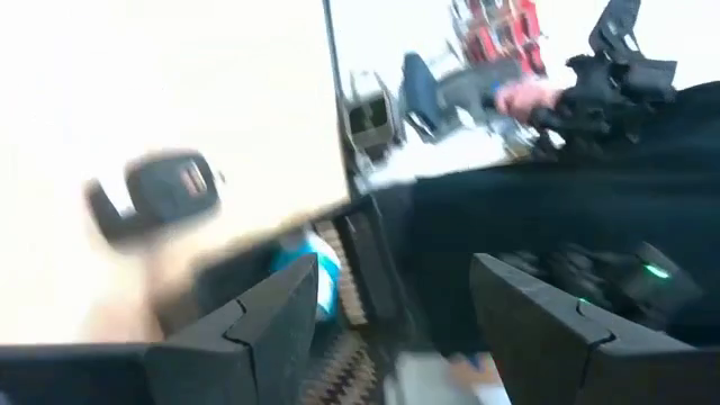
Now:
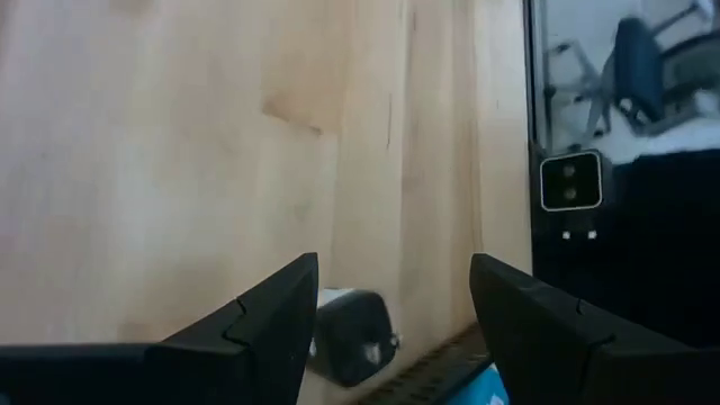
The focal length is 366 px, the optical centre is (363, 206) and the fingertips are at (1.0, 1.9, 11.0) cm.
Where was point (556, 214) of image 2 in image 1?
[360, 147]
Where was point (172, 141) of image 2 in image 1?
out of view
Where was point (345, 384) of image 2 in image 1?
[165, 223]
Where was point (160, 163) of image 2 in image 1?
out of view
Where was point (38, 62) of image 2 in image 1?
out of view
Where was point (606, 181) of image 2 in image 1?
[394, 118]
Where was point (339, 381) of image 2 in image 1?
[157, 219]
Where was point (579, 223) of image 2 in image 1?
[379, 155]
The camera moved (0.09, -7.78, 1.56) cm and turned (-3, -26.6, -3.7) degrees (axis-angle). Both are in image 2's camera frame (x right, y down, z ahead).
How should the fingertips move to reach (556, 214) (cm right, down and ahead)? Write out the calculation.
In image 1: (360, 147)
Lens distortion: small
Without the rotation = (360, 147) rotated by (3, 26.6, 3.7) degrees = (549, 125)
Disparity in y = 125 - 214 = -89 px
Pixels from centre = 125 - 206 = -81 px
Depth = (focal length * move down - pixels from centre * move ahead) / disparity = (366 * (-7.78) - (-81) * 1.56) / (-89) = (-2847.48 - (-126.36)) / (-89) = -2721.12 / (-89) = 30.6 cm
Right of the camera ~ 16.3 cm
Down from the camera ~ 0.6 cm
From the fingertips = (right, down, depth) - fingertips = (16.3, 0.6, 30.6) - (1.0, 1.9, 11.0) = (15.3, -1.3, 19.6) cm
Would closing now pinch that exact spot? no
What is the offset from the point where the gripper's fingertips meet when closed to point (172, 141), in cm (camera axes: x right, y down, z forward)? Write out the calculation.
In image 1: out of view, so can't triangulate
Estimated depth ~ 17.2 cm
Right of the camera = (x - centre x) * depth / focal length = (172 - 363) * 17.2 / 366 = -9.0 cm
Down from the camera = (y - centre y) * depth / focal length = (141 - 206) * 17.2 / 366 = -3.1 cm
From the fingertips = (right, down, depth) - fingertips = (-9.0, -3.1, 17.2) - (1.0, 1.9, 11.0) = (-10.0, -5.0, 6.2) cm
Would closing now pinch that exact spot? no
